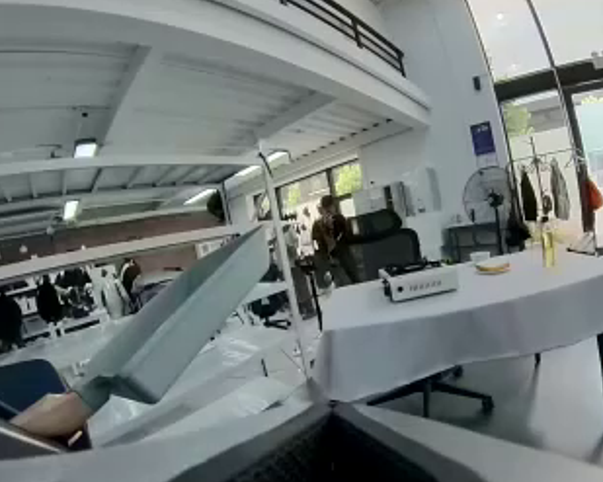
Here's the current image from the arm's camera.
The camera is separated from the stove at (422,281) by 960 mm.
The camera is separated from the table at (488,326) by 741 mm.
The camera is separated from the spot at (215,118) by 3359 mm.
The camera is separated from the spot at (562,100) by 2910 mm.
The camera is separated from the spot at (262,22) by 1929 mm.
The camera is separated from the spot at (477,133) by 3653 mm.
